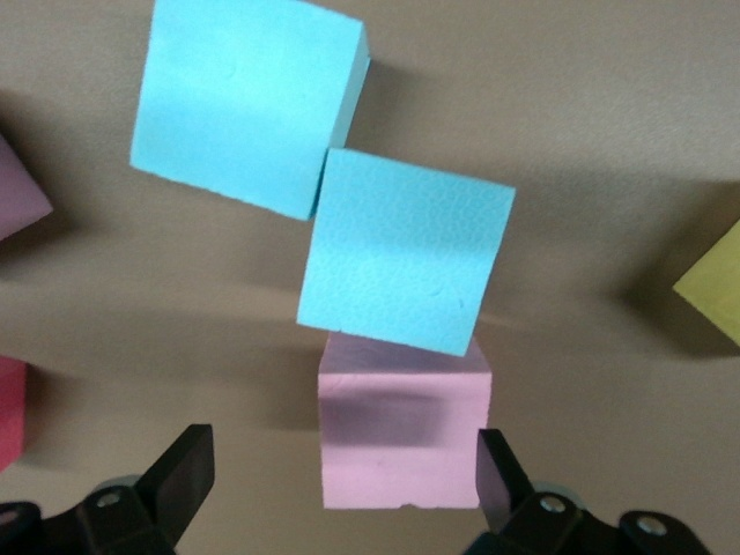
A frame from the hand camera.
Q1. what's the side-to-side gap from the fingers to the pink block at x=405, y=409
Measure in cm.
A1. Right: 2.2 centimetres.

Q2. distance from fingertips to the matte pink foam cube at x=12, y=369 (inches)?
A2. 7.0 inches.

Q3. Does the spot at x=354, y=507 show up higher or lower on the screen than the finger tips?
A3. Lower.

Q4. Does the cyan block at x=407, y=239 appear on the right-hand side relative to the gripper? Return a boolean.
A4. True

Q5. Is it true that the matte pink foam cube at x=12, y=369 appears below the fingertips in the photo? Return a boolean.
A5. False.

